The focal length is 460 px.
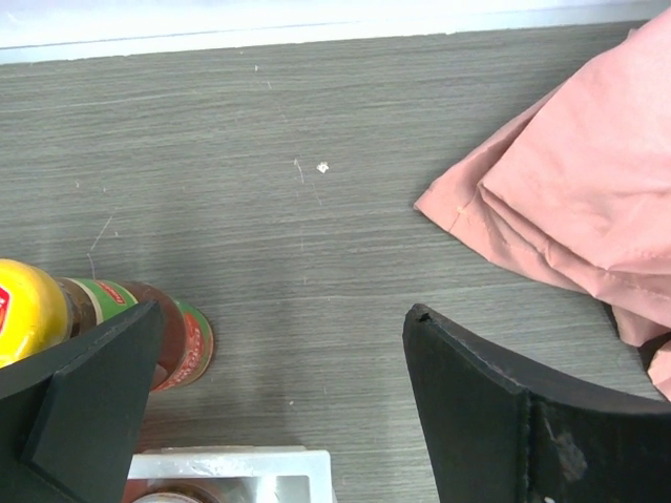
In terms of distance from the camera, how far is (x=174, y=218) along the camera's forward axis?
1.022 ft

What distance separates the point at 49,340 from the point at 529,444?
0.114 metres

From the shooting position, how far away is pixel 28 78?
0.330 m

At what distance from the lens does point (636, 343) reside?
0.304 meters

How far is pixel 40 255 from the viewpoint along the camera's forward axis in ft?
0.979

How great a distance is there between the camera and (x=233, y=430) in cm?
28.1

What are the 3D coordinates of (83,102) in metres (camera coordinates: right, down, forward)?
(-0.192, -0.114, 0.329)

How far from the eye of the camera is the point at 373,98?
0.344 m

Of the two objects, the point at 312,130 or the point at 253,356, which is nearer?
the point at 253,356

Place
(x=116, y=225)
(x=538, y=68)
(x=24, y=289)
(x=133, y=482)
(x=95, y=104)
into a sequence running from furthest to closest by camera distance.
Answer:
1. (x=538, y=68)
2. (x=95, y=104)
3. (x=116, y=225)
4. (x=133, y=482)
5. (x=24, y=289)

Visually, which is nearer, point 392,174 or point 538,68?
point 392,174

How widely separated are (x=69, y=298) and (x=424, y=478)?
0.239 metres

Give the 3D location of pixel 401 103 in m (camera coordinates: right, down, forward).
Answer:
(0.048, -0.110, 0.345)

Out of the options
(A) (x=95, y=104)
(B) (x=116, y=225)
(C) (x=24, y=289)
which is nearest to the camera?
(C) (x=24, y=289)

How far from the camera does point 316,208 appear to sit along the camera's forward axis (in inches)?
12.62

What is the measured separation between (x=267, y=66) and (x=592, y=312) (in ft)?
0.943

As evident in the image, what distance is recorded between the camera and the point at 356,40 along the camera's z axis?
356mm

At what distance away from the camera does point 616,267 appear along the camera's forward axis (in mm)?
286

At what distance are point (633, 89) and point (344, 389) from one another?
248mm

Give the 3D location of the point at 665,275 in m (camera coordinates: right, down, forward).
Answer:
(0.188, 0.014, 0.279)

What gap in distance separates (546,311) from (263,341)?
7.41 inches

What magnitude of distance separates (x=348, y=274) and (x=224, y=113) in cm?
15.1

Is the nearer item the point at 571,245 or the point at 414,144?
the point at 571,245
